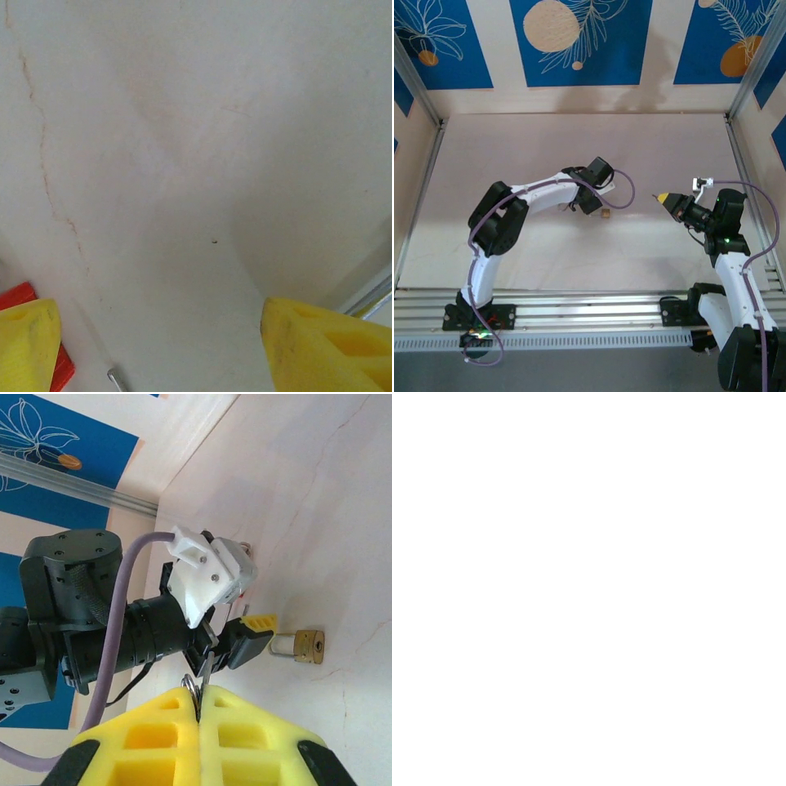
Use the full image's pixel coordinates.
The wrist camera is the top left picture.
Q1. How close are the fingertips to the shackle at pixel (x=382, y=289), distance-wise in centimeters?
A1. 6.3

Q2. Is the thin metal pin at pixel (x=115, y=378) within a radius of 4.3 cm around the gripper fingertips? Answer yes or no.
A2. No.

